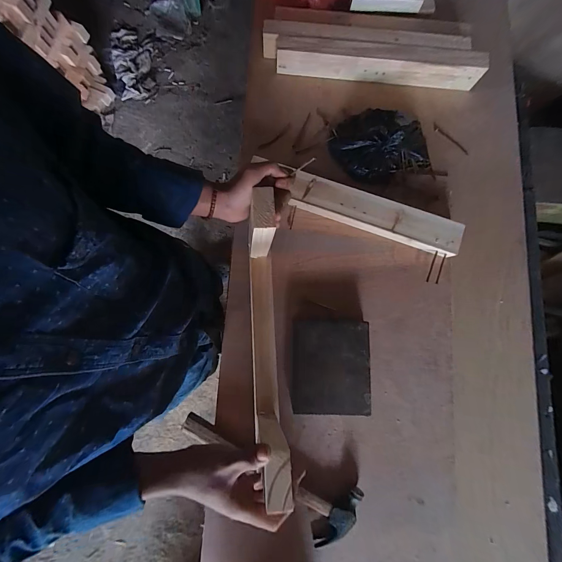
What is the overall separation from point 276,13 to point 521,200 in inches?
26.29

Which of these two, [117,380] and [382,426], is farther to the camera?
[382,426]

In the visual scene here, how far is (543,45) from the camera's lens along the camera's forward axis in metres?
1.29

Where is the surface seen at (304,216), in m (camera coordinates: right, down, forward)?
(0.047, -0.134, 0.580)

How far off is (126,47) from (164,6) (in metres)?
0.28

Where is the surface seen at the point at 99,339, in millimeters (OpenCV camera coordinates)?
(-155, 48, 244)

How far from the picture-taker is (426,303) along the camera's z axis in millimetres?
579

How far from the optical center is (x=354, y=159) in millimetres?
583

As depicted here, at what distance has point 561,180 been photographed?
118.0cm

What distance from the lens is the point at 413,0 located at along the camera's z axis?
575mm

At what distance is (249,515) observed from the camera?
33.1cm

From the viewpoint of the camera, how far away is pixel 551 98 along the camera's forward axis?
129.7 centimetres

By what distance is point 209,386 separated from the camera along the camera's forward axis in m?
1.28

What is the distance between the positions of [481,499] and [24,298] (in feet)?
2.48

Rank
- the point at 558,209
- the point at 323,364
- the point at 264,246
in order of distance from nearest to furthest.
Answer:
the point at 264,246, the point at 323,364, the point at 558,209

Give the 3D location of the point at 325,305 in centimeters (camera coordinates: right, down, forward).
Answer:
(8.5, 4.4, 56.6)

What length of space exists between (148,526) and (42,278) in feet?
4.72

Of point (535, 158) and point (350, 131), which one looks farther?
point (535, 158)

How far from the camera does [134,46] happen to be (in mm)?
1340

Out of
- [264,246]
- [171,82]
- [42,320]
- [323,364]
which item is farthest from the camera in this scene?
[171,82]

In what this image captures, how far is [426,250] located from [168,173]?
1.614ft

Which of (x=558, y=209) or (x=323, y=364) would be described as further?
(x=558, y=209)

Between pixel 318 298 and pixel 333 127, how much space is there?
0.36 m
